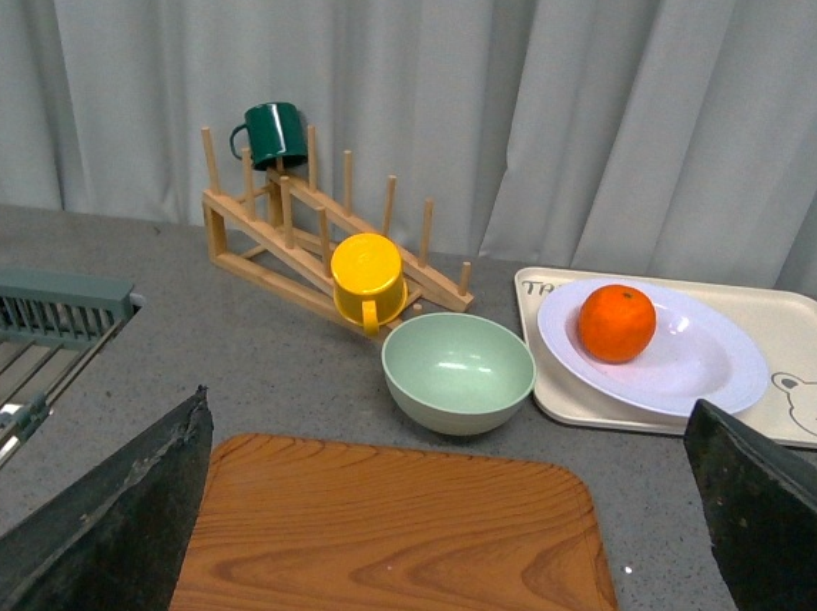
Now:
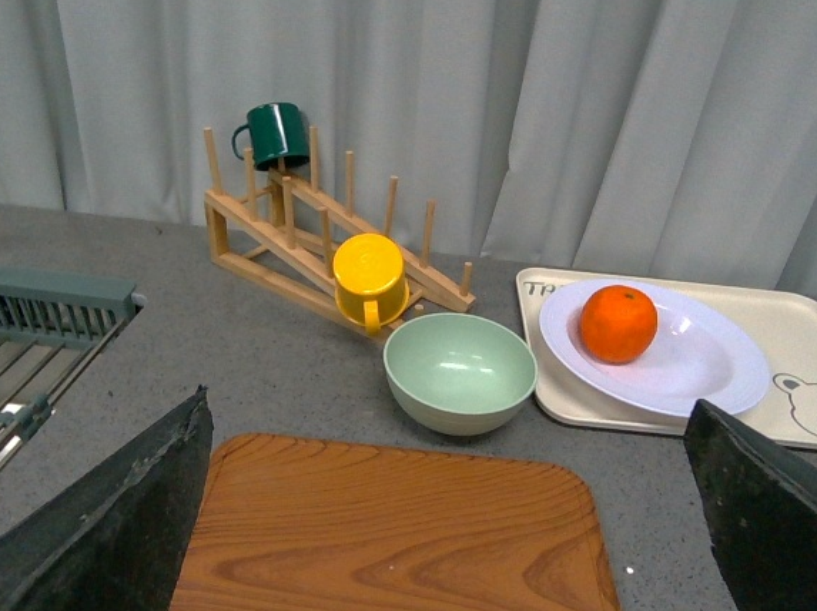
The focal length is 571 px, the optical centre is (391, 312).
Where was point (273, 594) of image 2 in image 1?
[270, 594]
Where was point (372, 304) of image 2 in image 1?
[371, 303]
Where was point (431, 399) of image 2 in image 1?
[429, 399]
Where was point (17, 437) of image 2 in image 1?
[15, 438]
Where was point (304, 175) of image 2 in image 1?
[302, 175]
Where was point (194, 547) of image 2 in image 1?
[193, 547]
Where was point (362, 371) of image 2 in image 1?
[361, 370]
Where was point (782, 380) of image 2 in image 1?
[780, 380]
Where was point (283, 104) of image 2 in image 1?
[281, 104]
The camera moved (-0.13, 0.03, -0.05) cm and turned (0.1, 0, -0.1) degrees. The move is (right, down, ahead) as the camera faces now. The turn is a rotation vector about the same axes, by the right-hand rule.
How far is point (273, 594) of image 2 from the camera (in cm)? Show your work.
In image 1: (270, 594)
Lens distortion: small
Without the rotation = (270, 594) rotated by (-0.1, 0, 0.1) degrees = (269, 595)
Shift in x = 269 - 273 = -4 px, too small to triangulate
Depth ≈ 36.0 cm
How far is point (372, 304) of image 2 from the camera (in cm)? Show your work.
In image 1: (371, 303)
Lens distortion: small
Without the rotation = (371, 303) rotated by (-0.1, 0, 0.1) degrees = (371, 304)
Shift in x = 371 - 372 = -1 px, too small to triangulate
Depth ≈ 53.4 cm
